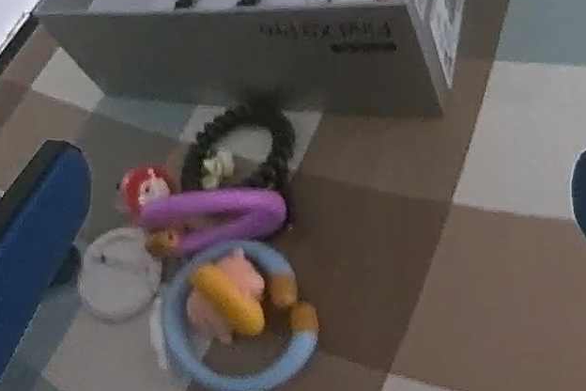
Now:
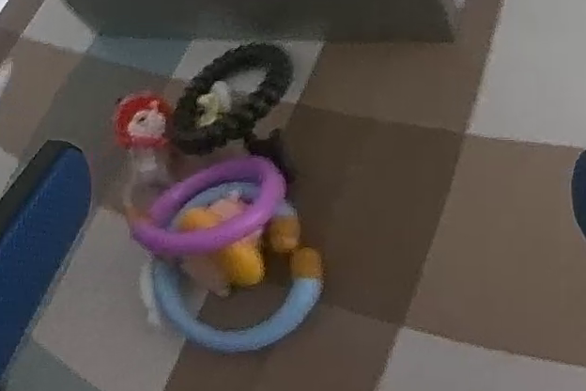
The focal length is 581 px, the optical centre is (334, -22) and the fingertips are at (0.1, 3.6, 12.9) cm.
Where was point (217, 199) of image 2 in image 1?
[222, 255]
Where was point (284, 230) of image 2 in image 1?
[284, 287]
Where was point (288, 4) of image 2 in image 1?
[290, 78]
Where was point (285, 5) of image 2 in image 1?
[287, 78]
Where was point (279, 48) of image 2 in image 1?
[281, 117]
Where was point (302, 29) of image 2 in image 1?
[302, 101]
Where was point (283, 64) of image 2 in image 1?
[285, 132]
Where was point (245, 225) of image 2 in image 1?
[249, 279]
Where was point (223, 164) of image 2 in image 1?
[228, 224]
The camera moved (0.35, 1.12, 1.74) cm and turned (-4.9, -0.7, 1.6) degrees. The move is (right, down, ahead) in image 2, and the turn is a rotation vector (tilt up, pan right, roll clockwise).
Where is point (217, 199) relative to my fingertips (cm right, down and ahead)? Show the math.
Match in image 1: (222, 255)
Lens distortion: too large to triangulate
Depth ≈ 18.3 cm
Right of the camera ≈ -4.0 cm
Down from the camera ≈ 7.4 cm
Offset = (right, down, depth) - fingertips = (-4.0, 7.4, 18.3) - (0.1, 3.6, 12.9) = (-4.1, 3.8, 5.4) cm
Between the fingers? no
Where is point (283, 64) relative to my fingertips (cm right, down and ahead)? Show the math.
Match in image 1: (285, 132)
Lens distortion: too large to triangulate
Depth ≈ 21.0 cm
Right of the camera = (x - centre x) · depth / focal length = (283 - 334) · 21.0 / 581 = -1.8 cm
Down from the camera = (y - centre y) · depth / focal length = (64 - (-22)) · 21.0 / 581 = 3.1 cm
Offset = (right, down, depth) - fingertips = (-1.8, 3.1, 21.0) - (0.1, 3.6, 12.9) = (-1.9, -0.5, 8.1) cm
Between the fingers? no
